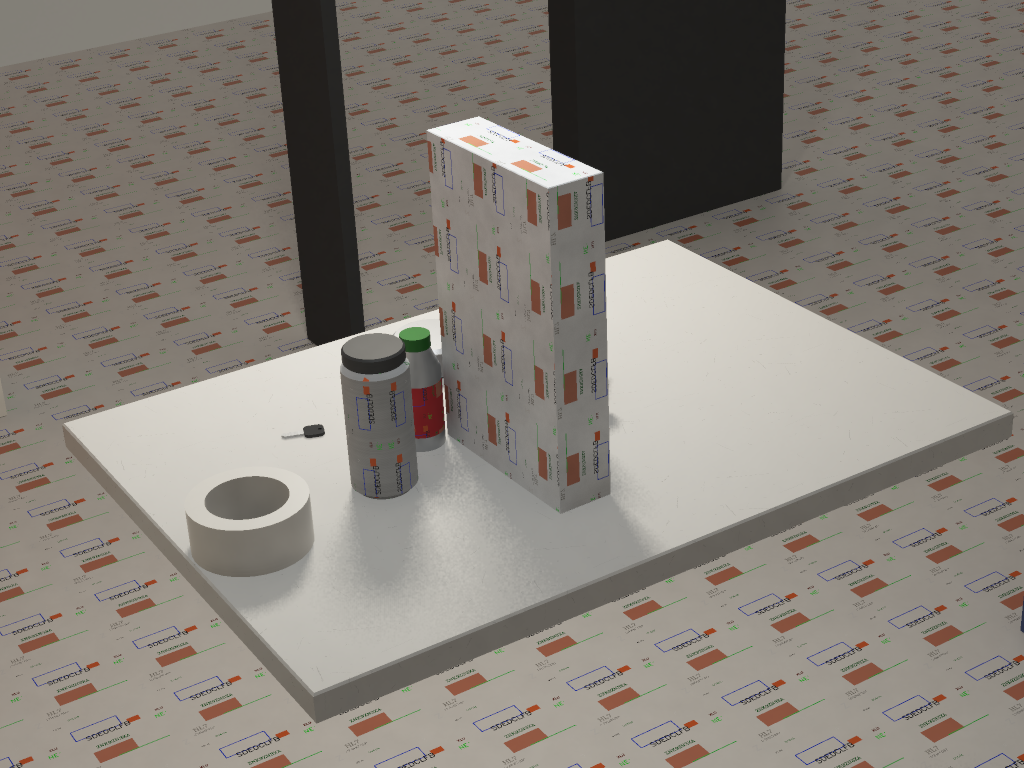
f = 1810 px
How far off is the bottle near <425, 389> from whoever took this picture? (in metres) 1.74 meters, roughly.
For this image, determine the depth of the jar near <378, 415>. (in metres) The camera is 1.65 meters from the jar near <378, 415>.
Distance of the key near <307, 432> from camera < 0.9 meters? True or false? false
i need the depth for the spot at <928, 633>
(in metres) 2.93 meters or so.
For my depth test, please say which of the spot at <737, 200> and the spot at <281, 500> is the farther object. The spot at <737, 200> is more distant.
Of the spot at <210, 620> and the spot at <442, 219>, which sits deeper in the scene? That would be the spot at <210, 620>.
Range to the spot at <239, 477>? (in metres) Close to 1.65 meters.
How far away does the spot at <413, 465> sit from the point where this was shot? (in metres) Close to 1.69 meters.
